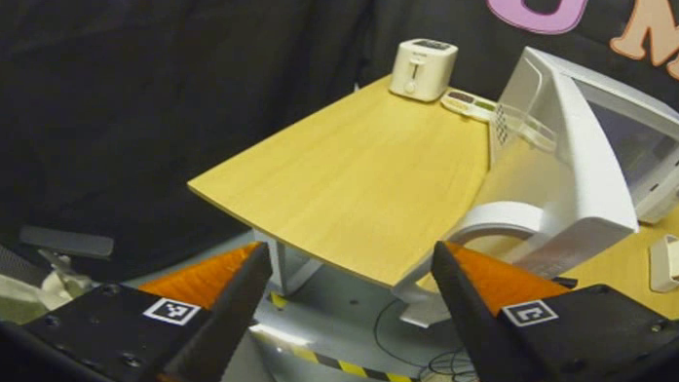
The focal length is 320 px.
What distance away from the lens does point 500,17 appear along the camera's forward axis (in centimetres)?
62.3

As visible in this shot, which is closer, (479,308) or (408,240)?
(479,308)

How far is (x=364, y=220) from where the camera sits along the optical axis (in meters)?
0.364

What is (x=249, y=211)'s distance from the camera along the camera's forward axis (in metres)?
0.345

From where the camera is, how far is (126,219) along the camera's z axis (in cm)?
59.6

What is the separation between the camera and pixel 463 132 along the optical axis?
0.591m

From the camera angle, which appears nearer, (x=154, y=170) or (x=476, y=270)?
(x=476, y=270)

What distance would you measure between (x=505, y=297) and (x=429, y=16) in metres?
0.877

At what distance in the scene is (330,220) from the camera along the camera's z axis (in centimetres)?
35.6

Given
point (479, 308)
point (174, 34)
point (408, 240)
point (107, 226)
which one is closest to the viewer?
point (479, 308)

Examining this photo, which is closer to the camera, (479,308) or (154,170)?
(479,308)

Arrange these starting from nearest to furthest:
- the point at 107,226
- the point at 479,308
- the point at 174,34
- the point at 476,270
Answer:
the point at 479,308, the point at 476,270, the point at 174,34, the point at 107,226

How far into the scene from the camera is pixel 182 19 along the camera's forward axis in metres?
0.423

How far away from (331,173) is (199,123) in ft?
1.216

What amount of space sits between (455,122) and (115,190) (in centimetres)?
75.2

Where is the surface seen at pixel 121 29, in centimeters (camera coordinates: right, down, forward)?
(-37.1, -27.3, 35.2)

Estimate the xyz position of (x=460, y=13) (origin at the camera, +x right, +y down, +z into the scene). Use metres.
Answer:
(0.334, -0.540, 0.672)

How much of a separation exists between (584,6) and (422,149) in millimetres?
642

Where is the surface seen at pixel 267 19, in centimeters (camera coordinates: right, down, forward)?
(-16.1, -40.1, 55.2)

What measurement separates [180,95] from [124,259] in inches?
19.80

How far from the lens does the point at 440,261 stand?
5.42 inches

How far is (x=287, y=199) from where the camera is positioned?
371 mm

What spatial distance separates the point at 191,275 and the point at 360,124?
478 millimetres
